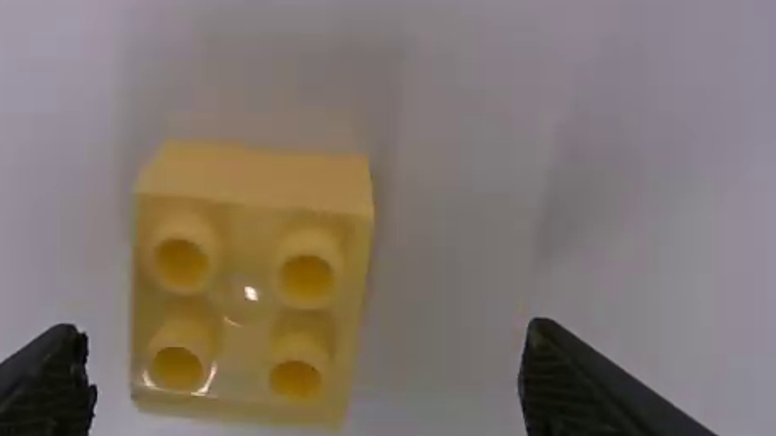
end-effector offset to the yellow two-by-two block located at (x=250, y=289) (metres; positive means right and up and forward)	(-0.007, +0.014, -0.001)
